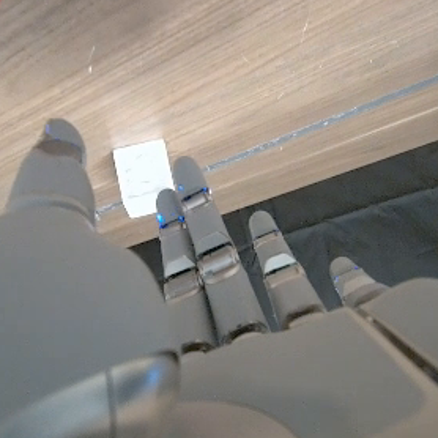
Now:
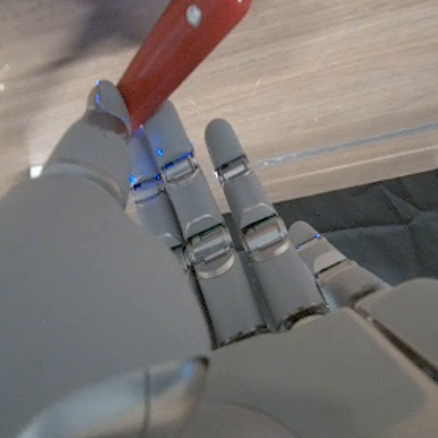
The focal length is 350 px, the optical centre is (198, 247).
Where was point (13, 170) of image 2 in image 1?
[101, 155]
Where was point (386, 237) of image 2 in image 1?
out of view
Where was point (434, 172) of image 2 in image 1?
out of view
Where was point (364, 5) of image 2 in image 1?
out of view
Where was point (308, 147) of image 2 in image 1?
[367, 97]
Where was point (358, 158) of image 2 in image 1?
[427, 104]
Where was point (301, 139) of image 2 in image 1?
[359, 88]
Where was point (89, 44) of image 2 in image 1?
[153, 14]
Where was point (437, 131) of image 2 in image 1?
out of view
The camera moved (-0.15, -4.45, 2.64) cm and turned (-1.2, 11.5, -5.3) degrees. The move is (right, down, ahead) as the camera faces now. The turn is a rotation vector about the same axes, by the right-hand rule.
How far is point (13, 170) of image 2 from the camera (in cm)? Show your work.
Same point in image 1: (101, 155)
Lens distortion: small, but non-square pixels can throw off triangulation
Depth ≈ 30.2 cm
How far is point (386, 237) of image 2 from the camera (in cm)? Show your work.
Same point in image 1: out of view, so can't triangulate
Depth ≈ 64.0 cm
